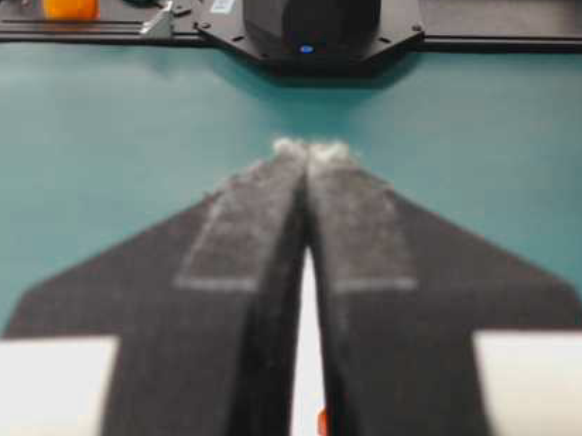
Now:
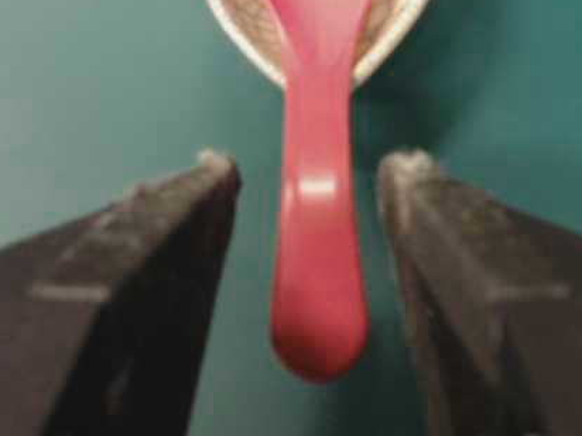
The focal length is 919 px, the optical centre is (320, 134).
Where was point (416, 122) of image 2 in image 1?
out of view
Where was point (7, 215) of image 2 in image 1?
out of view
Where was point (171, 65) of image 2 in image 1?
out of view
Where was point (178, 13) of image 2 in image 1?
out of view
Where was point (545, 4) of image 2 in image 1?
out of view
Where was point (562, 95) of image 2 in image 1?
out of view
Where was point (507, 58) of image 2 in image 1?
out of view
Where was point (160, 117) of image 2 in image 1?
out of view
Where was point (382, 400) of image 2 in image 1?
out of view
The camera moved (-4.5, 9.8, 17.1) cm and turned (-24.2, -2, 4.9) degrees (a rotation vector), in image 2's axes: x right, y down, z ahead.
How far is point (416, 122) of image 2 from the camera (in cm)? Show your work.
In image 1: out of view, so can't triangulate
Estimated depth ≈ 21.9 cm
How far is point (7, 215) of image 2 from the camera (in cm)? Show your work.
In image 1: out of view, so can't triangulate
Estimated depth ≈ 21.2 cm
